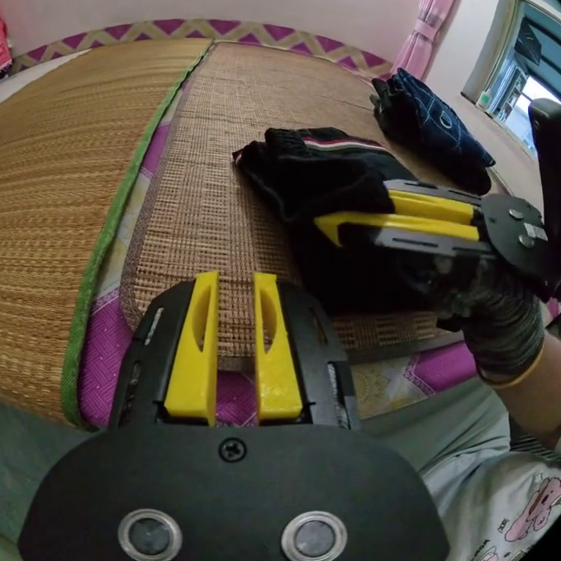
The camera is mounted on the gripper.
In terms of distance to the camera, which is greater: the spot at (352,129) or the spot at (437,386)?
(1) the spot at (437,386) (2) the spot at (352,129)
(2) the spot at (352,129)
Relative to the camera, is the spot at (100,285) farther off than the spot at (223,148)?
(1) No (2) Yes
(1) No
Give an estimate of the distance between the spot at (87,282) and the spot at (133,251).
(1) 5.9 cm (2) 3.1 cm
(1) 5.9 cm
How far does the camera sit from the spot at (133,251)?
(1) 21.0 cm (2) 10.7 cm
(1) 21.0 cm
Please compute the straight-line distance between the spot at (100,285) and the spot at (352,129).
(1) 45.6 cm (2) 89.8 cm (3) 32.5 cm (4) 64.0 cm
(4) 64.0 cm
How much distance separates the camera from the spot at (68,252)?
(1) 17.9 cm (2) 8.1 cm (3) 12.0 cm (4) 26.7 cm
(1) 17.9 cm
